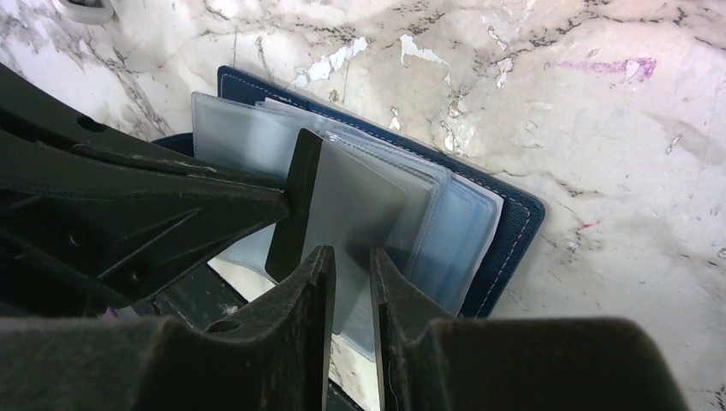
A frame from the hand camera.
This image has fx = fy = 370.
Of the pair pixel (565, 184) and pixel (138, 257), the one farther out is pixel (138, 257).
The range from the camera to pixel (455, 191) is 13 cm.
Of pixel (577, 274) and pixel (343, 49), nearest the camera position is pixel (577, 274).
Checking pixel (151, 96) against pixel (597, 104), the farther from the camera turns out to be pixel (151, 96).
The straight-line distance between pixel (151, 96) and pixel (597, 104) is 24 cm.
